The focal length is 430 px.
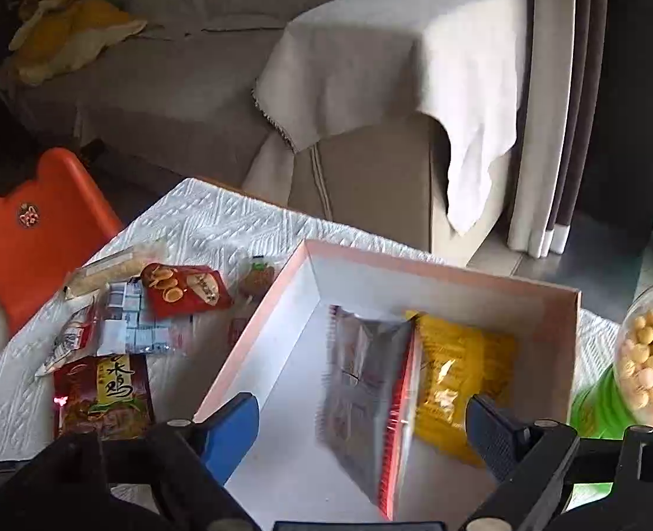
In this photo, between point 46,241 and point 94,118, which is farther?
point 94,118

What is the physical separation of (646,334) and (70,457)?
0.786 feet

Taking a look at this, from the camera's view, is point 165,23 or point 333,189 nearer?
point 333,189

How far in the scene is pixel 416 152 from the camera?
63.4cm

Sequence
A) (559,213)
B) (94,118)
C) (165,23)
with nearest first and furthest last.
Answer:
1. (559,213)
2. (94,118)
3. (165,23)

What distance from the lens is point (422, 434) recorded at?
252 mm

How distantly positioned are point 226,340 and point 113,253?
18.7cm

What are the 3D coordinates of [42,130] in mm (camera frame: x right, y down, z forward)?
(-1425, -692, 1785)

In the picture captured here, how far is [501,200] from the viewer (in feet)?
3.271

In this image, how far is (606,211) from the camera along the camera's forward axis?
3.158 ft

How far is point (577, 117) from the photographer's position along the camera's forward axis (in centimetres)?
76.9

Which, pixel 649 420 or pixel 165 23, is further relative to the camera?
pixel 165 23

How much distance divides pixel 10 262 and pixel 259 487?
0.778 m

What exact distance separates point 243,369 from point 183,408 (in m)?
0.085

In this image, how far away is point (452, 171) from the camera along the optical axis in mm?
605

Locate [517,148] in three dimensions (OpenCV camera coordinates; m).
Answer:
(0.429, -0.274, 0.909)

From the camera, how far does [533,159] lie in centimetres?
86.8

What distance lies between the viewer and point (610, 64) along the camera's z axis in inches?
27.14

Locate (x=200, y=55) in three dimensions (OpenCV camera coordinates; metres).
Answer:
(-0.403, -0.661, 1.233)

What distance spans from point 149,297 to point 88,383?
94 millimetres

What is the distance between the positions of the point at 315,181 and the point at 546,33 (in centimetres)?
54.1

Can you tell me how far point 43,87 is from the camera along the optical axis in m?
1.688

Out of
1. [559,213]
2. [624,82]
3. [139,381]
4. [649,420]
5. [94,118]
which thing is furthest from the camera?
[94,118]
